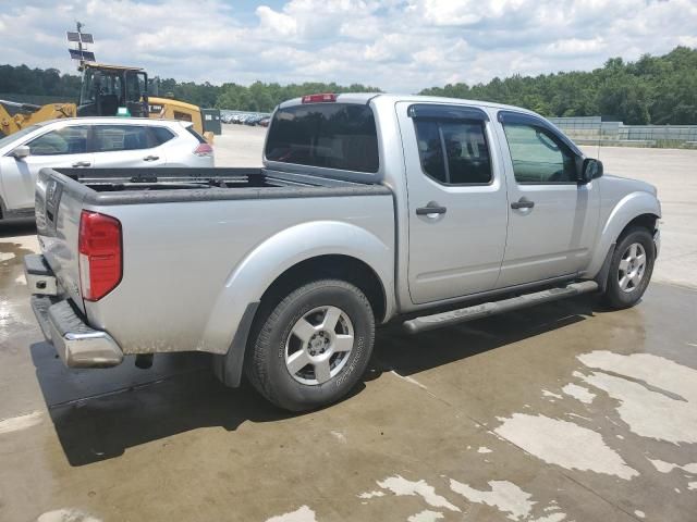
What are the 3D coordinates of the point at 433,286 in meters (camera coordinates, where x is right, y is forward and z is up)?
(0.61, 4.18, -0.18)

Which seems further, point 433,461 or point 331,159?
point 331,159

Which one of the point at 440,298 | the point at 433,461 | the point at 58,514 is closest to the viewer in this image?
the point at 58,514

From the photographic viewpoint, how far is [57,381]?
4039 mm

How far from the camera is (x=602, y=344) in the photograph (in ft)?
16.4

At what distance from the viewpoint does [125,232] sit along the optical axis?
2.83 m

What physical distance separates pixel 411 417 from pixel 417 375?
654mm

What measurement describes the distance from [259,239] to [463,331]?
2.64 meters

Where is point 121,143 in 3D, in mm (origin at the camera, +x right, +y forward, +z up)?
(-3433, 8859, 1787)

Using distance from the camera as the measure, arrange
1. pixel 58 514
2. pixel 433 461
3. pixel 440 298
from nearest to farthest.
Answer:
pixel 58 514
pixel 433 461
pixel 440 298

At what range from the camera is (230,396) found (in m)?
3.90

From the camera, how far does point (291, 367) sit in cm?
352

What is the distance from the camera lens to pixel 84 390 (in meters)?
3.90

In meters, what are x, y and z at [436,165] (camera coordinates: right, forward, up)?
(0.61, 4.09, 0.66)

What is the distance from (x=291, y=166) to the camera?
4.83 meters

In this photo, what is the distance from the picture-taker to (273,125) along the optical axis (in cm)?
517

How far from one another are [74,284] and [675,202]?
13.9 meters

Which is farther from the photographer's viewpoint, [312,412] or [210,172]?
[210,172]

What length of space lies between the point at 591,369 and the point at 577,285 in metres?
0.96

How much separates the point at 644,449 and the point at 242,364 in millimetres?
2362

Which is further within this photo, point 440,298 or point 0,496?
point 440,298

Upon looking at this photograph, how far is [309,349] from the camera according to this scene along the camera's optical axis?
11.9ft

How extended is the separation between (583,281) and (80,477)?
4.51 metres
